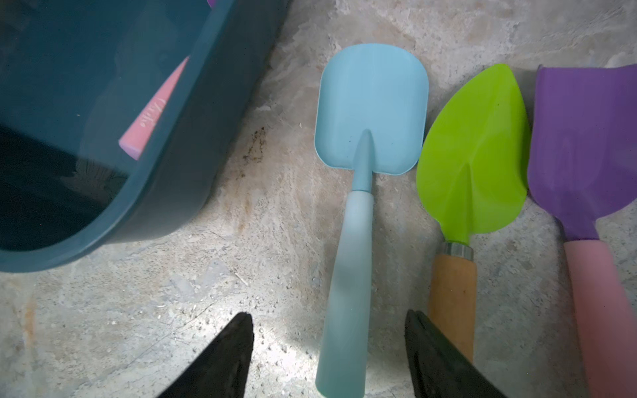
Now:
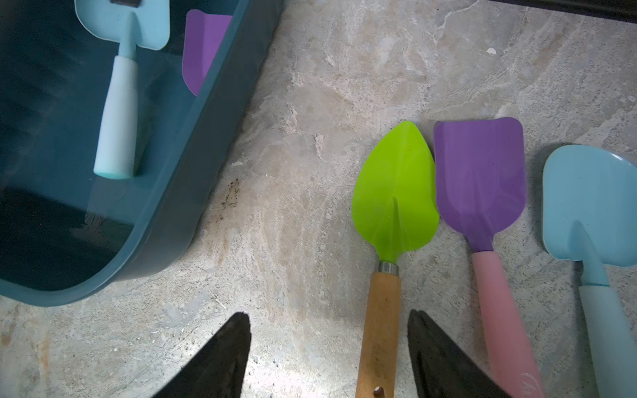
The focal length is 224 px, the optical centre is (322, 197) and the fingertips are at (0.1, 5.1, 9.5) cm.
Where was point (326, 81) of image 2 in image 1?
[380, 9]
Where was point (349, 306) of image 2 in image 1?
[402, 294]
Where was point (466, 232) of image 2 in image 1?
[559, 213]
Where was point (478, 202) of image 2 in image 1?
[577, 177]
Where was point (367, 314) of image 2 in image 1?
[430, 306]
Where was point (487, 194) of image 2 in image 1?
[590, 168]
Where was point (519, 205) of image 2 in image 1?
[632, 184]
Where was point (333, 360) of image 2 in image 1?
[380, 356]
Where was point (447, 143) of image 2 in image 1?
[547, 96]
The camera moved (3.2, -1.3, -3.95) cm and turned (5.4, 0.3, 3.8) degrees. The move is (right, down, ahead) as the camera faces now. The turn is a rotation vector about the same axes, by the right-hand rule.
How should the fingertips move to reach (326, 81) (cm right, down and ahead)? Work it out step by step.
In image 1: (380, 9)
Lens distortion: small
Corrected for the turn = (380, 9) rotated by (-5.4, -0.3, -3.8) degrees = (364, 40)
Parallax in y = 40 - 81 = -41 px
Pixels from centre = 40 - 197 = -157 px
Depth = (focal length · move down - pixels from centre · move ahead) / parallax = (224 · (-1.3) - (-157) · (-3.95)) / (-41) = (-291.2 - 620.15) / (-41) = -911.35 / (-41) = 22.2 cm
Right of the camera ≈ 0.4 cm
Down from the camera ≈ -10.7 cm
Offset = (right, down, depth) - fingertips = (0.4, -10.7, 22.2) - (0.1, 5.1, 9.5) = (0.3, -15.8, 12.7) cm
Between the fingers? no
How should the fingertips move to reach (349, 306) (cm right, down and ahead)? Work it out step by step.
In image 1: (402, 294)
Lens distortion: small
Corrected for the turn = (402, 294) rotated by (-5.4, -0.3, -3.8) degrees = (412, 314)
Parallax in x = 412 - 349 = 63 px
Pixels from centre = 412 - 322 = 90 px
Depth = (focal length · move right - pixels from centre · move ahead) / parallax = (224 · 3.2 - 90 · (-3.95)) / 63 = (716.8 - (-355.5)) / 63 = 1072.3 / 63 = 17.0 cm
Right of the camera ≈ 2.1 cm
Down from the camera ≈ 7.7 cm
Offset = (right, down, depth) - fingertips = (2.1, 7.7, 17.0) - (0.1, 5.1, 9.5) = (2.0, 2.6, 7.5) cm
Between the fingers? no
